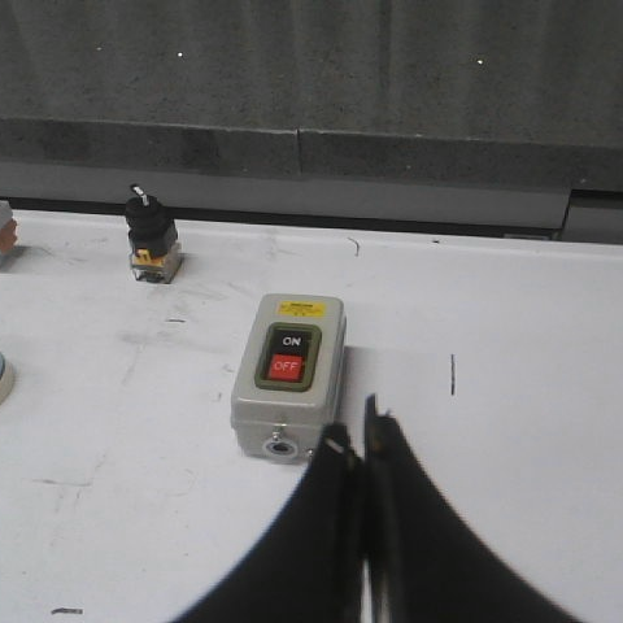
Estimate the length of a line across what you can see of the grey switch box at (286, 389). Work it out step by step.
Real span ≈ 10.8 cm
Edges: (280, 464), (294, 294)
Apparent span = sqrt((294 - 280)^2 + (464 - 294)^2) = 171 px
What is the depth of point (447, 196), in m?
0.550
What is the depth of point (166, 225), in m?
0.495
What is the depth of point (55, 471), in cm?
37.9
